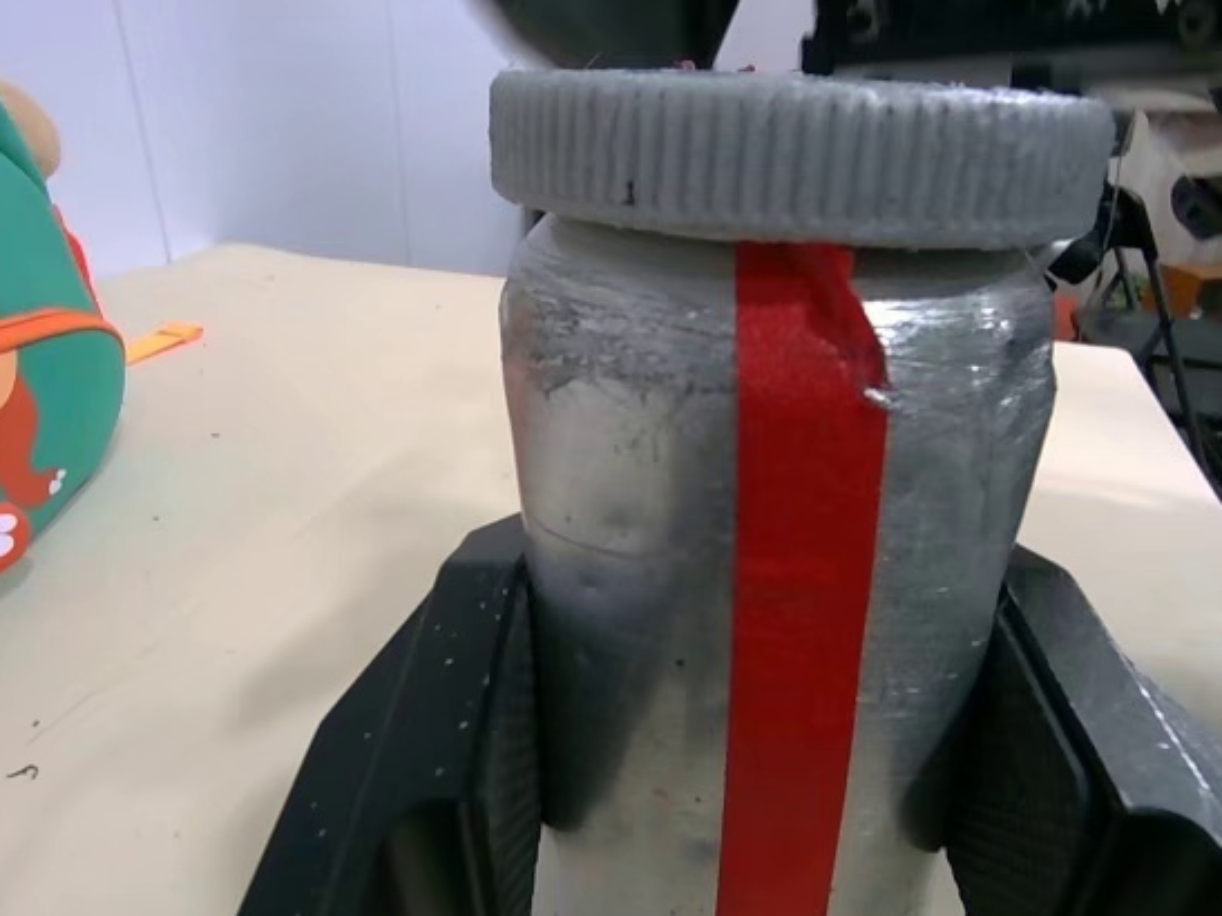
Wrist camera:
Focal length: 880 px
> The lid at pixel (796, 155) — how long is it?
approximately 0.045 metres
> Grasp planning: width of the lid at pixel (796, 155)?
approximately 0.011 metres
> Camera distance of the lid at pixel (796, 155)?
approximately 0.057 metres
